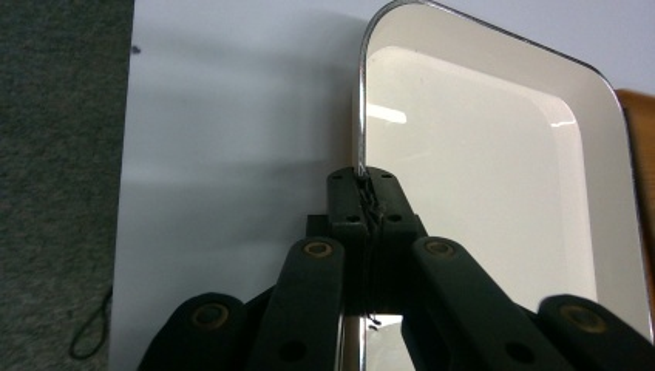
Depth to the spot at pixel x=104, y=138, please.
Roughly 64.6 cm.

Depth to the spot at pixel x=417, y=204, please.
Roughly 12.9 cm.

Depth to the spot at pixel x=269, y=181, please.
Roughly 11.5 cm.

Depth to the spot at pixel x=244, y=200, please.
Roughly 11.1 cm.

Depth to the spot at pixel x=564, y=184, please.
Roughly 18.2 cm.

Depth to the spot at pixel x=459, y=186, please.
Roughly 14.5 cm.

